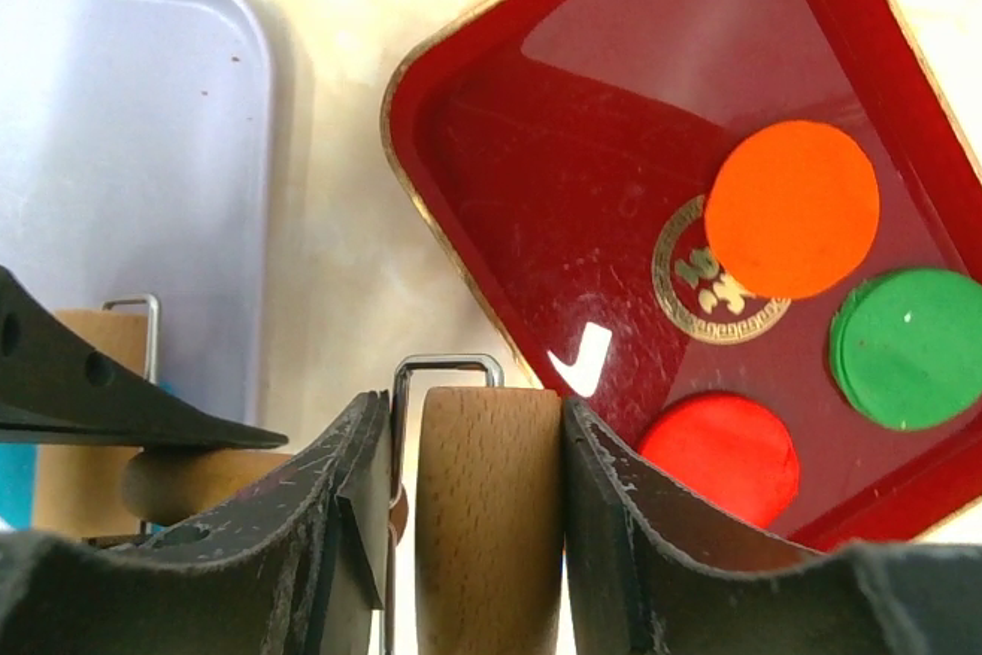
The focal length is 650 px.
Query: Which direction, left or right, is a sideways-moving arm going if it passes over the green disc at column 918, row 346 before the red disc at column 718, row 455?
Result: left
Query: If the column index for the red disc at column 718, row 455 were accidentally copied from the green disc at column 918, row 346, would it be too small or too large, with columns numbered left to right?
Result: too large
